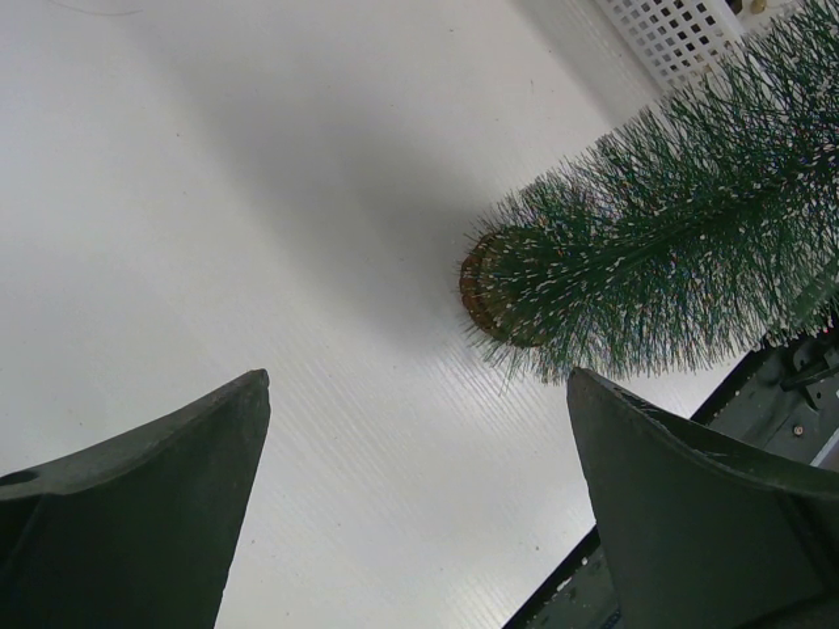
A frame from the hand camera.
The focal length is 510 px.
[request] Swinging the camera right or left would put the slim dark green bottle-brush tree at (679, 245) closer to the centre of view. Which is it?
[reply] right
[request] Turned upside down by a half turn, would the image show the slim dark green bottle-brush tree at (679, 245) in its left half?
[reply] yes
